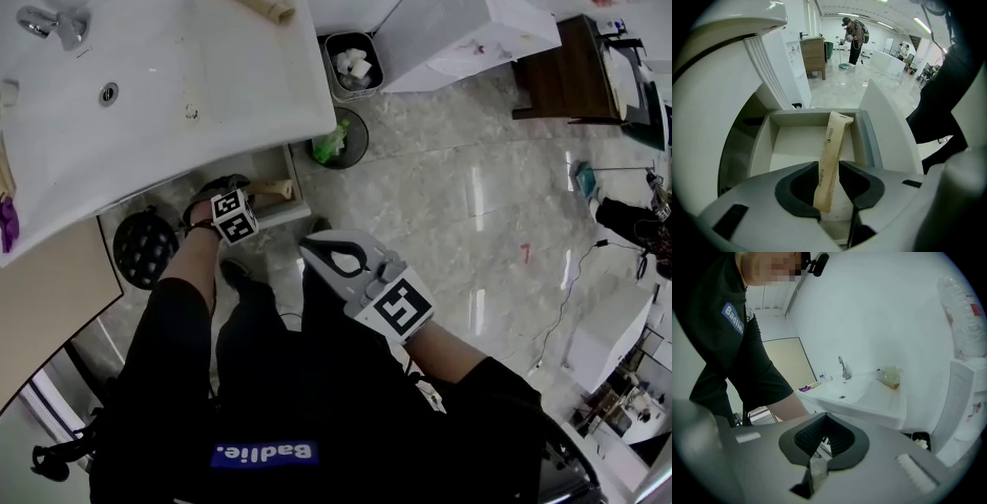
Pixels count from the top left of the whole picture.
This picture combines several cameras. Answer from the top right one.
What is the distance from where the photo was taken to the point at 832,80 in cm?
131.4

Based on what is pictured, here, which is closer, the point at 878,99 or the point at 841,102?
the point at 878,99

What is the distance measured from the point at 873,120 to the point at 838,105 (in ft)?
2.84

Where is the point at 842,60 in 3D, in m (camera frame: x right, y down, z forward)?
(0.461, -2.323, 2.123)

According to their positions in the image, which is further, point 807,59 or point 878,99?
point 807,59

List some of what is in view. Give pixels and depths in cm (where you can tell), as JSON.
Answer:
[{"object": "drawer", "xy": [795, 147], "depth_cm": 17.1}, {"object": "beige sachet", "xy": [834, 142]}]

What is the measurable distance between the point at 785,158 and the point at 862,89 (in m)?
1.44

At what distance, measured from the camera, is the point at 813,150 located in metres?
0.17

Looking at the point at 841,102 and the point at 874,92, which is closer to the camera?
the point at 874,92

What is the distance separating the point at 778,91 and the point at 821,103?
84.9 cm

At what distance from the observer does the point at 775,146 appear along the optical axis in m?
0.17

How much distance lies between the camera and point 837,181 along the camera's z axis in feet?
0.46

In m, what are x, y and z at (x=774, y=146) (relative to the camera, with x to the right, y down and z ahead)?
(-0.149, 0.057, 0.169)

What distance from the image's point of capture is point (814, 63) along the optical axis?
1043 mm

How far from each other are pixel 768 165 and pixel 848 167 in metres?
0.19

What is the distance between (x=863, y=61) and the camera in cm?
226.5

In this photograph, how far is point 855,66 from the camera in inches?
72.49

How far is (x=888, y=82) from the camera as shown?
4.610ft
